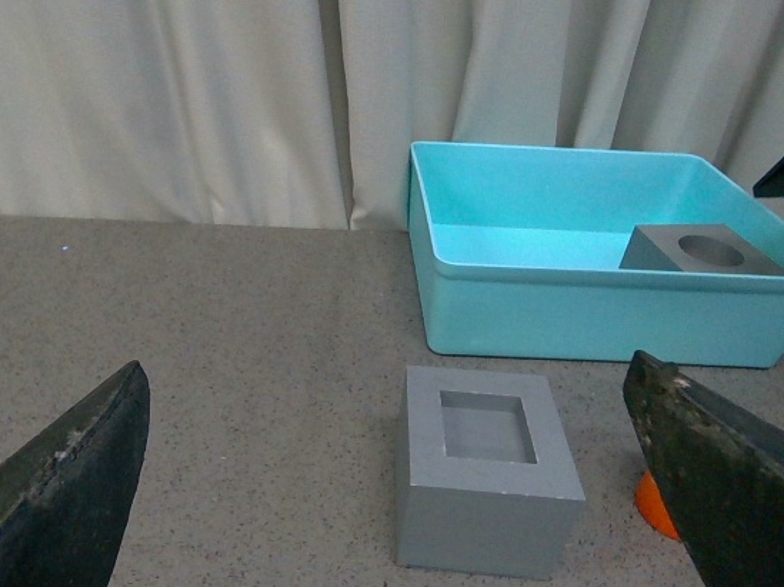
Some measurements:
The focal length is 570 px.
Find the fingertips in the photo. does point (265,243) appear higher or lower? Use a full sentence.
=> In the photo, point (265,243) appears higher than the fingertips.
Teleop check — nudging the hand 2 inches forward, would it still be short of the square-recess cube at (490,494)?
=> Yes.
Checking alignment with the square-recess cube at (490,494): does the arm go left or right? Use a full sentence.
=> To bring the tool in line with the square-recess cube at (490,494), nudge it right.
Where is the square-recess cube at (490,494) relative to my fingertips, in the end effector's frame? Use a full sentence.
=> Measured from the fingertips in the end effector's frame, the square-recess cube at (490,494) lies 2.9 inches right, 7.1 inches down and 4.6 inches forward.
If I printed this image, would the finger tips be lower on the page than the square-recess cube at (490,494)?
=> No.
